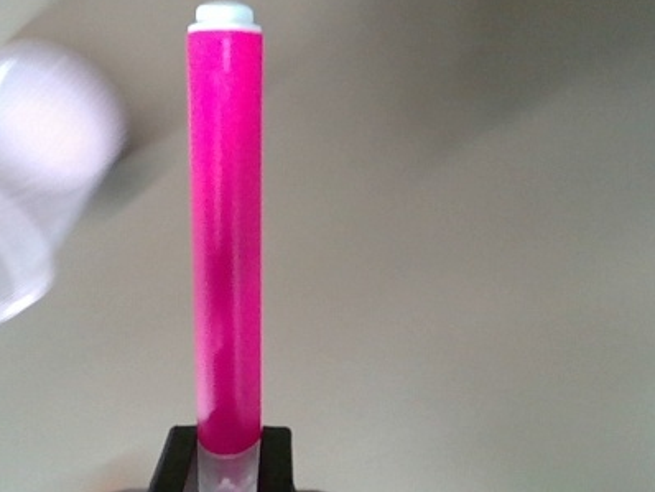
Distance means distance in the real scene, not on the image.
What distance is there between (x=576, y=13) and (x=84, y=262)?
31.1 centimetres

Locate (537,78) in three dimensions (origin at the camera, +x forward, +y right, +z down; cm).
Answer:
(27.2, 8.7, -7.0)

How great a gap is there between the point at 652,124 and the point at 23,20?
0.927 feet

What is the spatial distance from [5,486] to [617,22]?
779mm

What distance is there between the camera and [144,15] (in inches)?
10.65

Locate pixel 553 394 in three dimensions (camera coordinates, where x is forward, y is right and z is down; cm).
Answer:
(43.4, 14.7, 9.6)

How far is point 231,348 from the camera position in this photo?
5.28 inches

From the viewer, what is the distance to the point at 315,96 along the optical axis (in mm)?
291

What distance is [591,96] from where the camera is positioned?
27.5cm

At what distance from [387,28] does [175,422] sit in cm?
39.9

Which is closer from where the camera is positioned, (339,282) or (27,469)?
(339,282)

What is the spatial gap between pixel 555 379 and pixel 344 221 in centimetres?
18.3

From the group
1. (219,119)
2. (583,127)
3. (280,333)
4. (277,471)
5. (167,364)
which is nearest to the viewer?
(219,119)

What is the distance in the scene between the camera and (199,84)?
0.117 meters

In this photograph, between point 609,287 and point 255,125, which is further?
point 609,287

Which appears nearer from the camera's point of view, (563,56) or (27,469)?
(563,56)

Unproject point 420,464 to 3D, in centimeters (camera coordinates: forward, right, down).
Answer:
(53.2, 7.4, 17.7)

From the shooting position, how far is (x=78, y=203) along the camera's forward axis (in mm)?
272

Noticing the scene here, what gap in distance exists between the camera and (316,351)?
437 millimetres

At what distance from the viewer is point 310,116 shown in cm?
29.9

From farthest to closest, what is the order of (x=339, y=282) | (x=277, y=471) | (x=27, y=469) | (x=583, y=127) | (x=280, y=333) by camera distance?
(x=27, y=469), (x=280, y=333), (x=339, y=282), (x=583, y=127), (x=277, y=471)

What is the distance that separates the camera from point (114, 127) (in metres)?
0.296

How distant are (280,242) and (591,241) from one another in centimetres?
16.2
